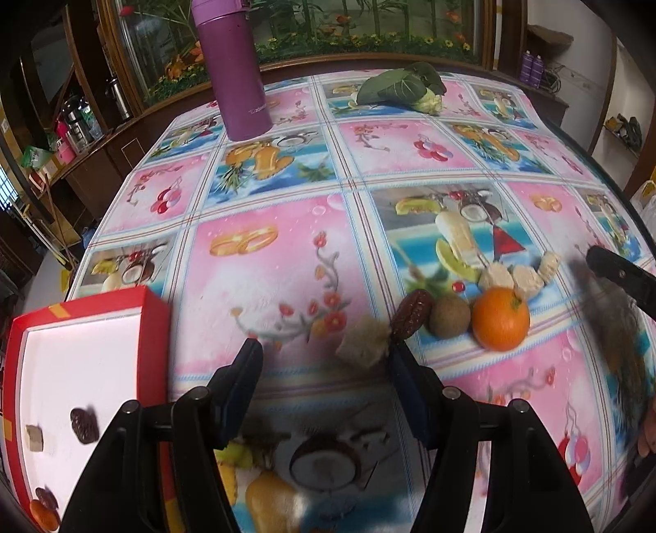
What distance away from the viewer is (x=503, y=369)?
0.11 metres

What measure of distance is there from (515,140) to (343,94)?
0.907 feet

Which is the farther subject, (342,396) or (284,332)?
(284,332)

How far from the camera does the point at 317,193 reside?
19.6cm

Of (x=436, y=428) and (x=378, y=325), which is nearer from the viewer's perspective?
(x=436, y=428)

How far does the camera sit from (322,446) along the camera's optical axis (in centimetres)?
10.0

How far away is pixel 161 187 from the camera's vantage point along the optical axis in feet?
0.79

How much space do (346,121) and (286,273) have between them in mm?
237

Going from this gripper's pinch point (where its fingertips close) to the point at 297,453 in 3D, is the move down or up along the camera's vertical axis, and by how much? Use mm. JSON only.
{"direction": "down", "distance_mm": 49}

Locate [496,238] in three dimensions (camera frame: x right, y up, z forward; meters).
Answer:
(0.127, 0.029, 0.156)

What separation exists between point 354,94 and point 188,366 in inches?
16.45

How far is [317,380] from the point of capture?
0.12m

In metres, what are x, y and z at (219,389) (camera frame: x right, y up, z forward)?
(-0.037, -0.040, 0.077)

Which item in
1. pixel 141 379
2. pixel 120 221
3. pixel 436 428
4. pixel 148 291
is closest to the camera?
pixel 436 428

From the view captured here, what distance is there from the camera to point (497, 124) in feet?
0.91

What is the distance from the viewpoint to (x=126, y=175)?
3.066 ft

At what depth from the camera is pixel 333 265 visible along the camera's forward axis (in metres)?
0.16

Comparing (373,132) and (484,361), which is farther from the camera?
(373,132)

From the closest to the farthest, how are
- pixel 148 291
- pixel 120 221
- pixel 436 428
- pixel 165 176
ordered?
pixel 436 428
pixel 148 291
pixel 120 221
pixel 165 176

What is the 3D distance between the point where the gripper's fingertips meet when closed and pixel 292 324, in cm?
2.1

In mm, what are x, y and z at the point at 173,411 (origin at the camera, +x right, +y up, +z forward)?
(-49, -43, 62)

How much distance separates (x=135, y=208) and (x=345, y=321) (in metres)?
0.27

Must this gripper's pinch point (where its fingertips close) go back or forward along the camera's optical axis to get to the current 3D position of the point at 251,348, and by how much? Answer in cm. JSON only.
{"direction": "back", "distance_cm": 2.4}

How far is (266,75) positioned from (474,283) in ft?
3.79

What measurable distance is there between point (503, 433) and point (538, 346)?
0.09m

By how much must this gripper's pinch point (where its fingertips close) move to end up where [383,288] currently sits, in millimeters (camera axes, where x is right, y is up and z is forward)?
(34, 28, 14)

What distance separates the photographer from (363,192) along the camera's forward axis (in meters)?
0.19
